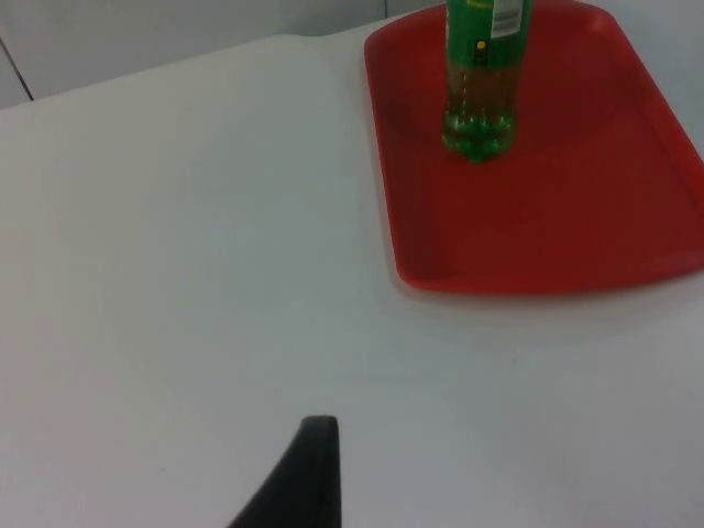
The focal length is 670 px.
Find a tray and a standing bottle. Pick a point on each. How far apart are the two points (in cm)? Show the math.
Tray: at (572, 220), depth ≈ 53.1 cm
Standing bottle: at (481, 77), depth ≈ 52.0 cm
Difference across the image ≈ 13.1 cm
Depth difference = 53.1 - 52.0 = 1.1 cm
Straight-line distance = sqrt(difference across the image^2 + depth difference^2) = sqrt(13.1^2 + 1.1^2) = 13.1 cm
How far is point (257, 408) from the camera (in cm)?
44.5
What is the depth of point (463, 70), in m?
0.52
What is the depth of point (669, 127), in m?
0.58
